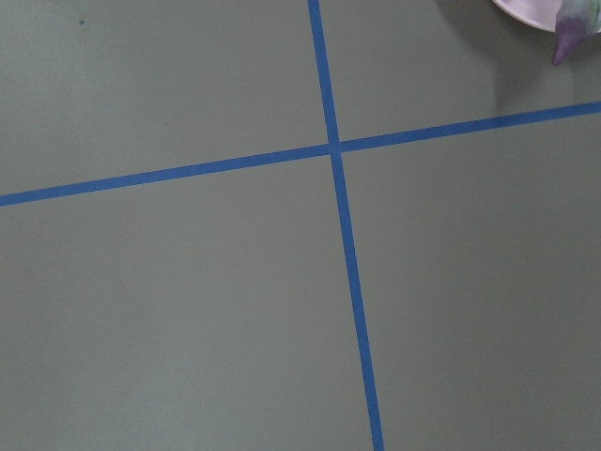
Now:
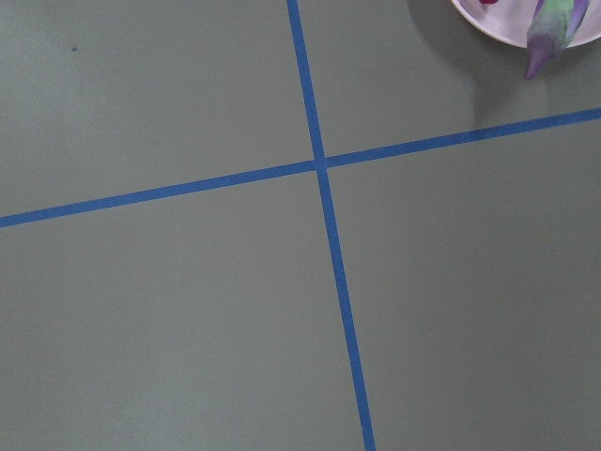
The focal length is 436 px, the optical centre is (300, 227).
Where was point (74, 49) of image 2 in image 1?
[82, 22]
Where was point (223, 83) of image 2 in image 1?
[235, 61]
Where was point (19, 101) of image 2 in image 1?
[23, 76]
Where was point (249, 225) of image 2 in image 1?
[259, 210]
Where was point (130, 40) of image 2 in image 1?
[140, 14]
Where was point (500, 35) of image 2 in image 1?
[527, 17]
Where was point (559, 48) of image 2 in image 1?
[589, 32]
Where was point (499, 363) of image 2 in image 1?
[512, 357]
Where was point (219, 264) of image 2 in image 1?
[227, 249]
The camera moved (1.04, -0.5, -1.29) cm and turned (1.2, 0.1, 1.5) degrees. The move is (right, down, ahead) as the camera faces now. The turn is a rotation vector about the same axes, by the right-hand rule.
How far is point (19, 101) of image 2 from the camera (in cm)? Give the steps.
Same point in image 1: (23, 76)
Lens distortion: small
Without the rotation = (23, 76) rotated by (-1.2, -0.1, -1.5) degrees = (20, 93)
Shift in y = 93 - 101 = -8 px, too small to triangulate
Estimated depth: about 44.0 cm
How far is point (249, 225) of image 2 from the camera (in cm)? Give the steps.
Same point in image 1: (259, 210)
Lens distortion: small
Without the rotation = (259, 210) rotated by (-1.2, -0.1, -1.5) degrees = (258, 220)
Shift in x = 258 - 249 = 9 px, too small to triangulate
Estimated depth: about 43.0 cm
